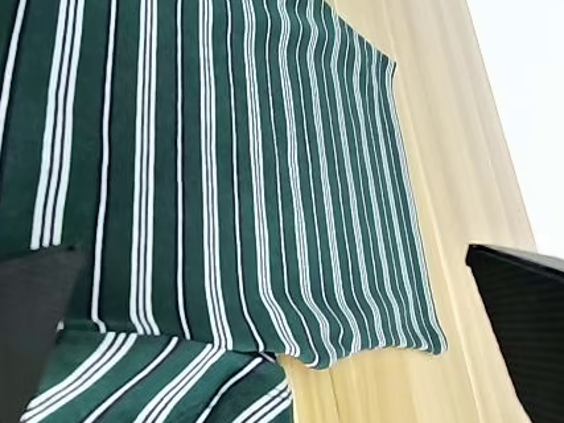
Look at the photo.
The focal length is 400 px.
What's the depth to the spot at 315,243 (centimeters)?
26.6 centimeters, roughly.
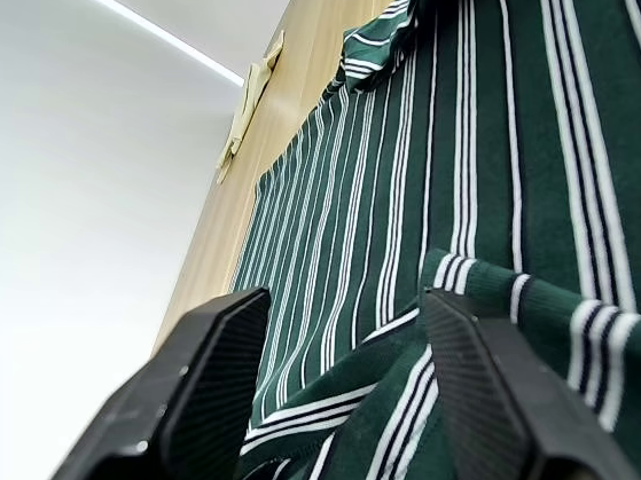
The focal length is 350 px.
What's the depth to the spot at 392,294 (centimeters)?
15.1 centimeters, roughly.
